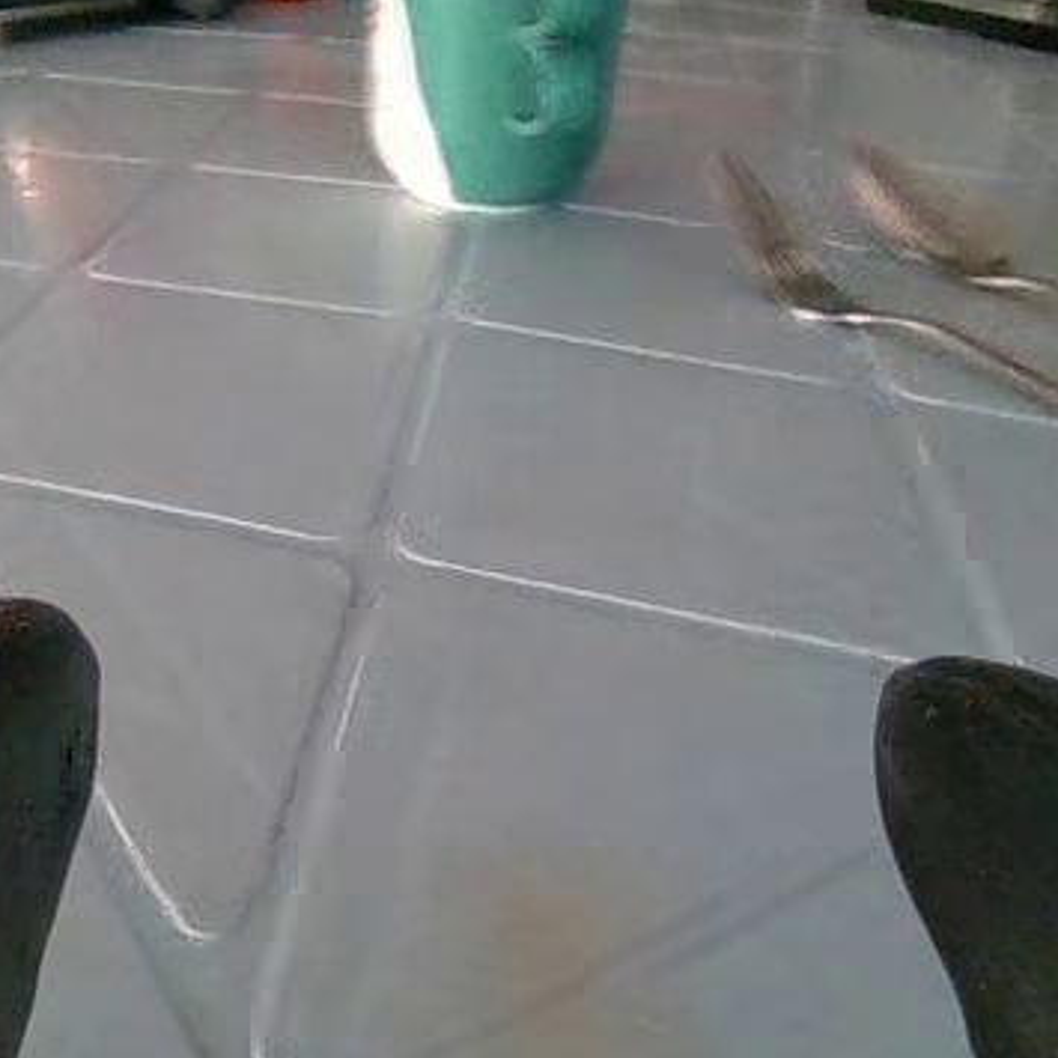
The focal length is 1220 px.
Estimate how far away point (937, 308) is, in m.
0.32
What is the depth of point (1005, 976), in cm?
8.2
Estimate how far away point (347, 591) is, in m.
0.21
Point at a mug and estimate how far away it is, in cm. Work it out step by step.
Pixel: (496, 43)
Endpoints: (368, 52), (615, 52)
Apparent size = 615 - 368 = 247 px
Physical size ≈ 7.4 cm
Distance = focal length × physical size / apparent size = 1220 × 7.4 / 247 = 36.6 cm
